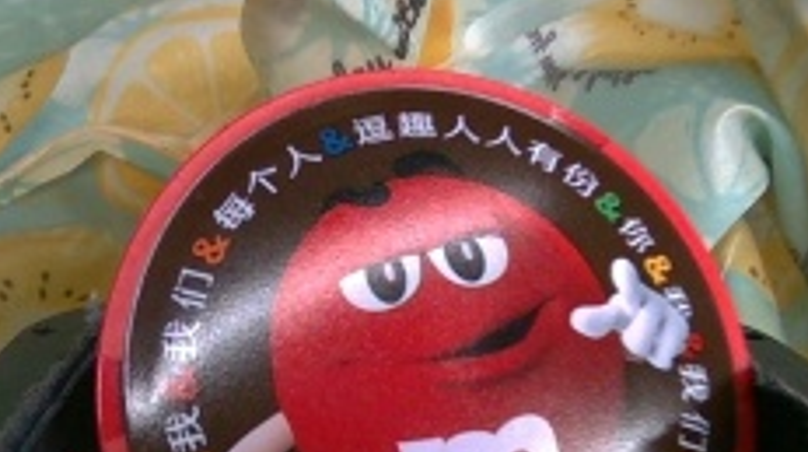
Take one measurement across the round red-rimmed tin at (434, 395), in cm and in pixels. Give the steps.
Real size: about 5.5 cm
Endpoints: (99, 395), (746, 395)
Size in pixels = 746 - 99 = 647 px
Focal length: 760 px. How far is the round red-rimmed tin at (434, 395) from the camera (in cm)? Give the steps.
Depth = focal length * real size / size in pixels = 760 * 5.5 / 647 = 6.5 cm
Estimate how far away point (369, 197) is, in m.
0.064
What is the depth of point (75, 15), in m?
0.086
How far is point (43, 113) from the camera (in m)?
0.131
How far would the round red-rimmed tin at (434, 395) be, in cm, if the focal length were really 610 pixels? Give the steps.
Depth = focal length * real size / size in pixels = 610 * 5.5 / 647 = 5.2 cm
